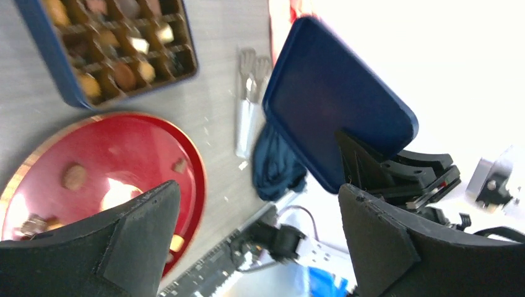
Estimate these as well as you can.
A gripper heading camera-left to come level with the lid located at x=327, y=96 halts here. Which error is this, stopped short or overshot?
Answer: overshot
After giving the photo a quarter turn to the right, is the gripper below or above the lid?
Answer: above
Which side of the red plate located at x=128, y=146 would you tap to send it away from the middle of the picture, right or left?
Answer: right
